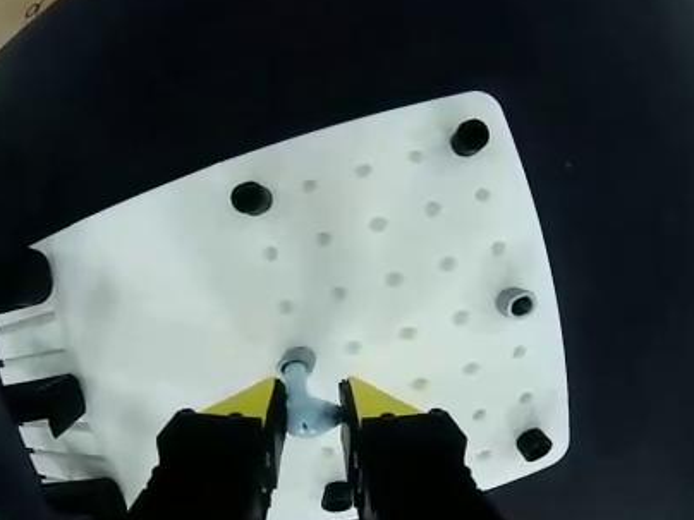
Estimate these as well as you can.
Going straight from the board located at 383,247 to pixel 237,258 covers 5.3cm.
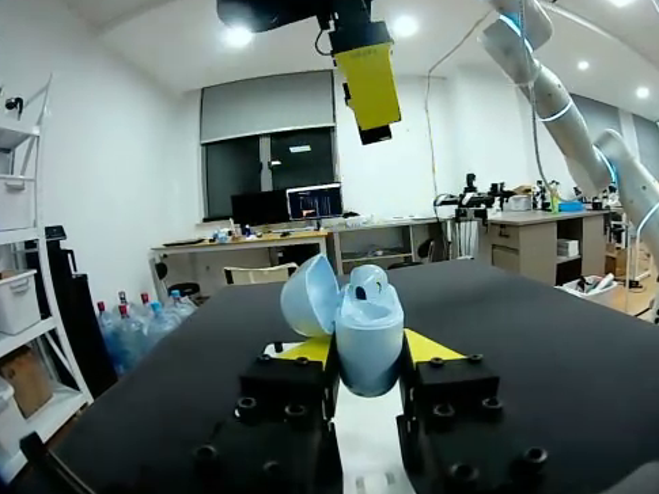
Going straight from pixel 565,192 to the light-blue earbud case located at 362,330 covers 378.9cm.
